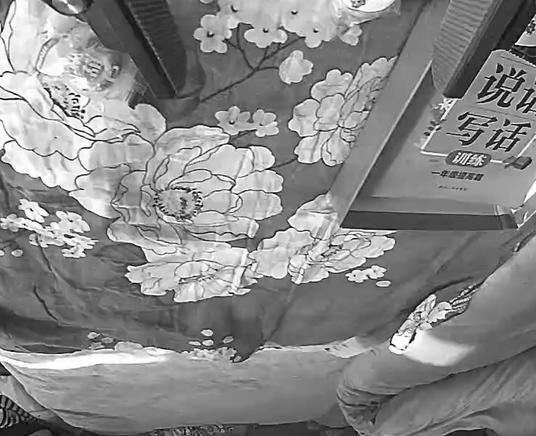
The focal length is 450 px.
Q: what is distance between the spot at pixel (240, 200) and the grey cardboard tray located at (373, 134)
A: 12.5 cm
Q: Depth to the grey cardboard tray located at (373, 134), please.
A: 31.3 cm
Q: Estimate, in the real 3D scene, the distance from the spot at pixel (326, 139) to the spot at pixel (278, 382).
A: 88.6 cm
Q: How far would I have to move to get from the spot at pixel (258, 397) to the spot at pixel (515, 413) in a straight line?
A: 71.2 cm
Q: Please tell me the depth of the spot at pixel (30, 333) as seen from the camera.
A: 54.9 cm
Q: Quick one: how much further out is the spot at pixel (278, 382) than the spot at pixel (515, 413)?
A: 24.4 cm
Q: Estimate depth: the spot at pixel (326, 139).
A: 33.1 cm
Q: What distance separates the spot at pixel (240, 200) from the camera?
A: 37.4 cm
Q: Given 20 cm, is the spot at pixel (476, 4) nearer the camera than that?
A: yes
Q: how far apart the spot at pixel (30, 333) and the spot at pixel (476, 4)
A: 63.8 cm
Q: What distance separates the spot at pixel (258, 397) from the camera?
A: 122.7 cm
